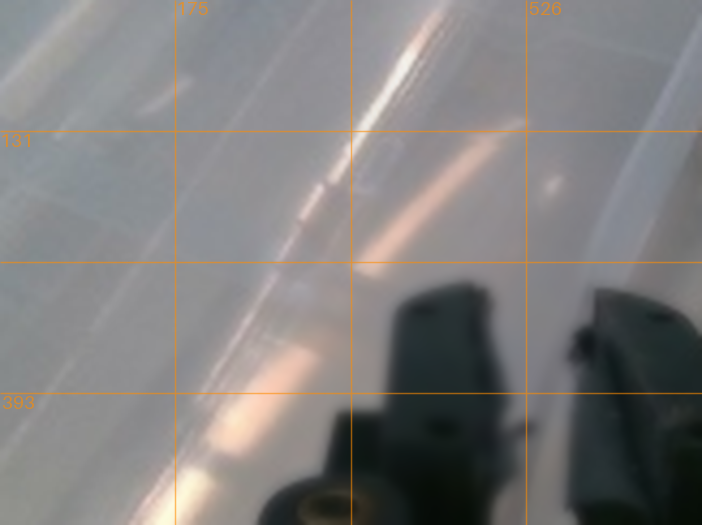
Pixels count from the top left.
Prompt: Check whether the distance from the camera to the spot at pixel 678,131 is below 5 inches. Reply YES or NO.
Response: NO.

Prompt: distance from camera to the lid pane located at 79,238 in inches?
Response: 13.4 inches.

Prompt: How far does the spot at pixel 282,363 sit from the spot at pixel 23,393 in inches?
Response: 3.4 inches.

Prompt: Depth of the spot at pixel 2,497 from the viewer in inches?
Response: 11.7 inches.

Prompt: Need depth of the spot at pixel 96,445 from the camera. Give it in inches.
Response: 11.8 inches.

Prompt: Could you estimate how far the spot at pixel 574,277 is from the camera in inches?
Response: 11.7 inches.

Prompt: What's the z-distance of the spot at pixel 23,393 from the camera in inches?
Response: 12.4 inches.

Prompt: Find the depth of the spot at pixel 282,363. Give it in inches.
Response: 11.9 inches.

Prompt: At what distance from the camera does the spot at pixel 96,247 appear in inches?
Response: 13.3 inches.

